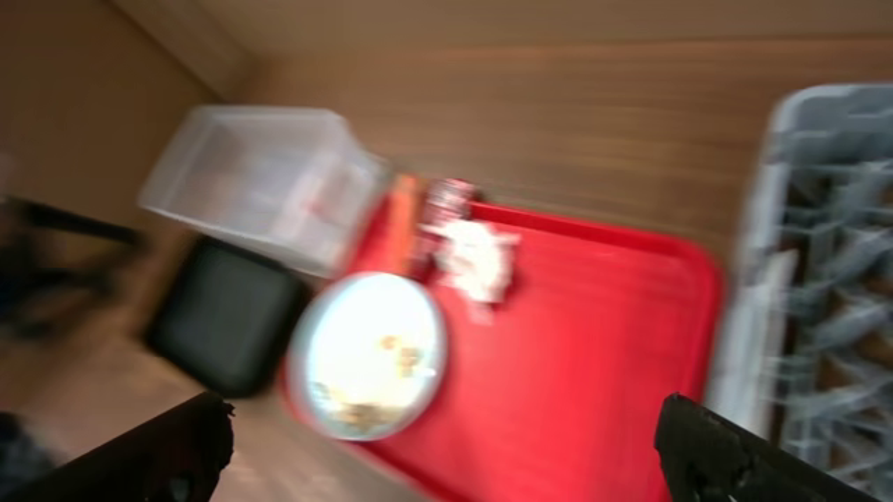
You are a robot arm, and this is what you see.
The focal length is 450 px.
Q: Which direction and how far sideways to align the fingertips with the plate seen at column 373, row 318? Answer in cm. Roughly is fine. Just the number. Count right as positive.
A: -8
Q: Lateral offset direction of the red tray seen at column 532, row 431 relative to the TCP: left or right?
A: right
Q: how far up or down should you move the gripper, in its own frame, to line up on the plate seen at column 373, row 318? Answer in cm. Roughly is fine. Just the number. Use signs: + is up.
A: -22
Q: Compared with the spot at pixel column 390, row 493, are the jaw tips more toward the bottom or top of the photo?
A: Top.
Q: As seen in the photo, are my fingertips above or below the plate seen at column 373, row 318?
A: Below.
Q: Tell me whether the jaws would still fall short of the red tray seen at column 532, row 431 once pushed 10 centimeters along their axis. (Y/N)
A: Y.
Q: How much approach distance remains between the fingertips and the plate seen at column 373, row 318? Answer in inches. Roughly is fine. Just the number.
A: 15
